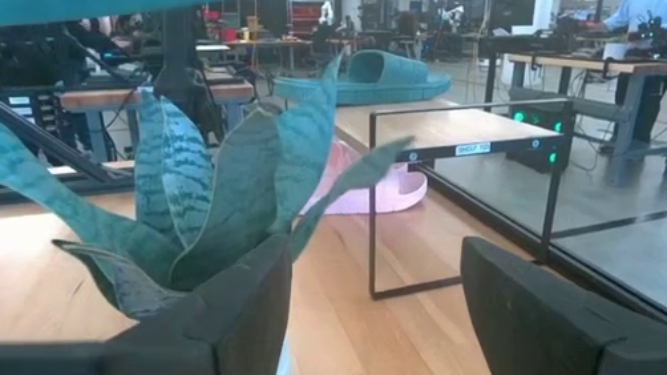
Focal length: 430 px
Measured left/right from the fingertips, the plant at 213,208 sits 6 cm to the left.
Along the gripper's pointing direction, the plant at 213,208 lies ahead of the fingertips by 6 cm.
